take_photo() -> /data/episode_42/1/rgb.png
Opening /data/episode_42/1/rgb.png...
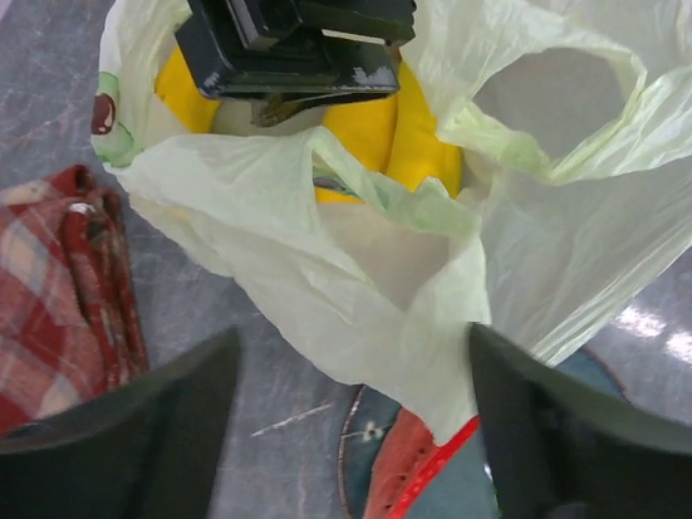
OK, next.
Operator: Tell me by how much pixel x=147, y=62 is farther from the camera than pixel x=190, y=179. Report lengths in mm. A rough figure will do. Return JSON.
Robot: {"answer_mm": 51}
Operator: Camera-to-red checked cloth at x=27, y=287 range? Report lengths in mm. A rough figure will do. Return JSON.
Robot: {"answer_mm": 369}
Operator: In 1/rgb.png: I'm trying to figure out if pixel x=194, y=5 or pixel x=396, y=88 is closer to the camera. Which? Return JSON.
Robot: {"answer": "pixel x=194, y=5"}
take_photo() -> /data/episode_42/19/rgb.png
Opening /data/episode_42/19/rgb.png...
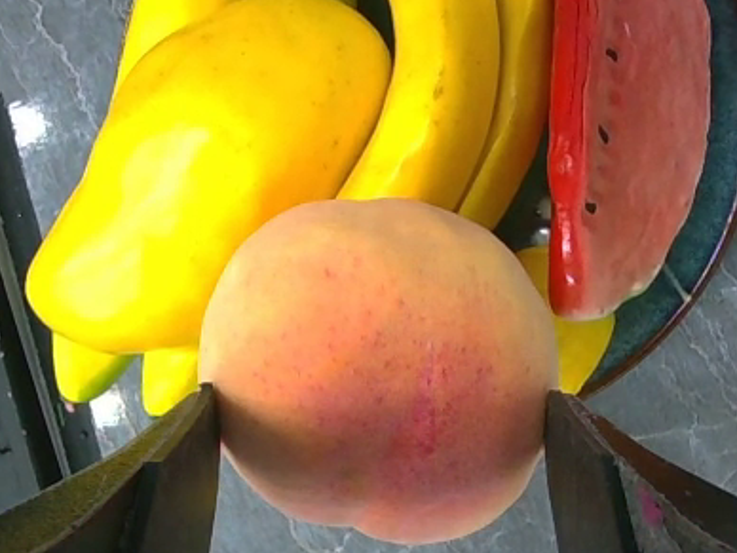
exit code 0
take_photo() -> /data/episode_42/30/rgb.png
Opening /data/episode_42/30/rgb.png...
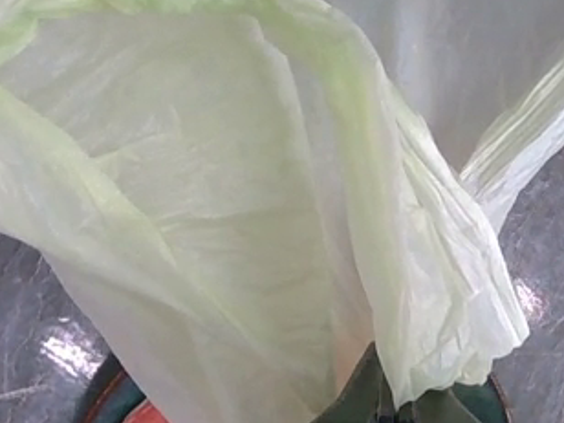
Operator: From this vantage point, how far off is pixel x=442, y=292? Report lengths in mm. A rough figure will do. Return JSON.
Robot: {"answer_mm": 116}
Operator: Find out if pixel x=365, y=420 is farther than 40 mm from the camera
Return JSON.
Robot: {"answer": true}
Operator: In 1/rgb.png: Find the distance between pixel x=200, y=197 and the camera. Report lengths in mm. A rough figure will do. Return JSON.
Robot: {"answer_mm": 201}
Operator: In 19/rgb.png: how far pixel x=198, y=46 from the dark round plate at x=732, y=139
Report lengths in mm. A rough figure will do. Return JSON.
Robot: {"answer_mm": 155}
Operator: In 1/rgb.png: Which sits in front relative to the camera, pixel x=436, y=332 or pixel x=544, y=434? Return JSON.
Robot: {"answer": "pixel x=544, y=434"}
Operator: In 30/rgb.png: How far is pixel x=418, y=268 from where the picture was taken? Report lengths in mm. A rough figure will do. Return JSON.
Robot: {"answer_mm": 116}
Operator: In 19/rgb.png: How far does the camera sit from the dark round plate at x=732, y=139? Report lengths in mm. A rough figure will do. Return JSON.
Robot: {"answer_mm": 219}
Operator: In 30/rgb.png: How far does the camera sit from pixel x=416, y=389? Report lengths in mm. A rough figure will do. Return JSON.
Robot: {"answer_mm": 111}
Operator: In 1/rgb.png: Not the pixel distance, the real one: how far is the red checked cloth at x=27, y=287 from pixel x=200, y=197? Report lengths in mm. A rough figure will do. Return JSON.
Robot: {"answer_mm": 249}
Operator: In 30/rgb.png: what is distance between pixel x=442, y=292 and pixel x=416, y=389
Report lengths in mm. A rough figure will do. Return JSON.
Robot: {"answer_mm": 17}
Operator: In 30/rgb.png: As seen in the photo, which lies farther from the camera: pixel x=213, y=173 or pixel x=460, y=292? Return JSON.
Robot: {"answer": "pixel x=213, y=173"}
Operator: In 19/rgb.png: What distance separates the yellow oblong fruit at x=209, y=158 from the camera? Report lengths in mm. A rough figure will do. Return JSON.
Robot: {"answer_mm": 185}
